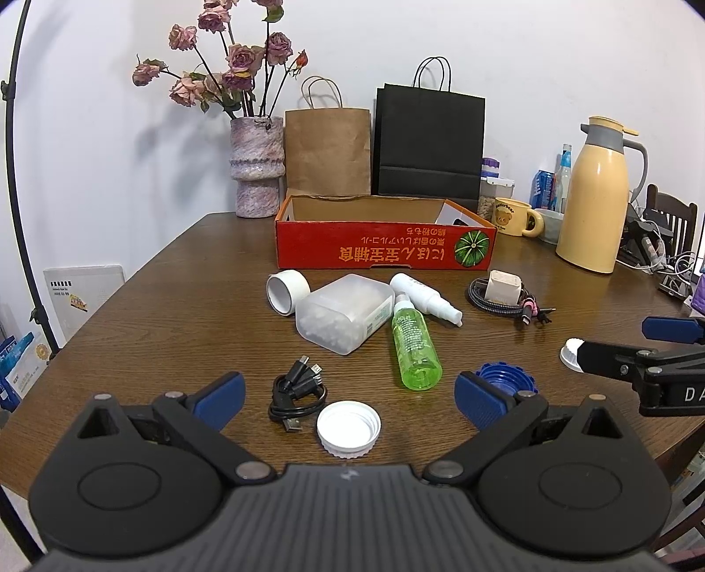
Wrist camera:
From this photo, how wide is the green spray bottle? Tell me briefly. The green spray bottle: about 2.9 centimeters.
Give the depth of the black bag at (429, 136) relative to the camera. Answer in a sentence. The camera is 68.0 centimeters from the black bag at (429, 136).
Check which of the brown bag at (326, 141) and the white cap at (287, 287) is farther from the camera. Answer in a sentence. It would be the brown bag.
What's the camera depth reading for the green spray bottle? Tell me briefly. About 23.8 centimeters from the camera.
